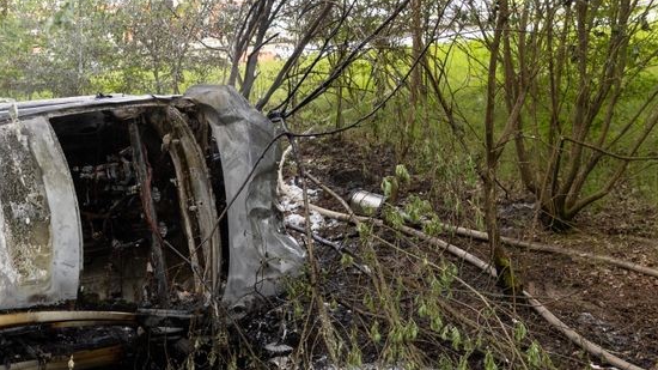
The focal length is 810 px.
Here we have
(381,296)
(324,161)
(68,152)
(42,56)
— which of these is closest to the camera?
(381,296)

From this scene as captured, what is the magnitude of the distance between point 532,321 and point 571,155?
76.7 inches

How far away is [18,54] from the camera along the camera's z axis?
16.7 metres

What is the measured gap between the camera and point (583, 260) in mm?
6773

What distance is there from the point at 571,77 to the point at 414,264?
2921 millimetres

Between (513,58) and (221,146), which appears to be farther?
(513,58)

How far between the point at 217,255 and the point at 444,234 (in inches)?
109

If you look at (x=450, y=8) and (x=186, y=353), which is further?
(x=450, y=8)

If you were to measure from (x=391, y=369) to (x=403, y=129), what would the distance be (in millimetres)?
2817

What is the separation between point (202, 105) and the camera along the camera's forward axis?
4.91 m

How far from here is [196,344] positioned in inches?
181

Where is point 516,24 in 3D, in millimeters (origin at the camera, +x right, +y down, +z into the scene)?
(1376, -1209, 6574)

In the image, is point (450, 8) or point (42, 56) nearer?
point (450, 8)

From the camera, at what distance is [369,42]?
5602mm

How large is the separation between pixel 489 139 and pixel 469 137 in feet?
8.07

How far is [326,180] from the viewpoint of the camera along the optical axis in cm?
895

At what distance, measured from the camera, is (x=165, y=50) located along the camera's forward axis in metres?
14.2

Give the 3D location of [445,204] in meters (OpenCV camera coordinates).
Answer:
(0.74, 0.13, 5.58)

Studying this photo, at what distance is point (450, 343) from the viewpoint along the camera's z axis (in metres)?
5.11

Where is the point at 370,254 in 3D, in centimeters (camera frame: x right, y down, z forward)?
(21, 39, 457)

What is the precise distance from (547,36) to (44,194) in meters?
4.10

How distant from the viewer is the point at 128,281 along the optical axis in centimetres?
580

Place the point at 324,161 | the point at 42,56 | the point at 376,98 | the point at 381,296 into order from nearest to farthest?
the point at 381,296
the point at 376,98
the point at 324,161
the point at 42,56
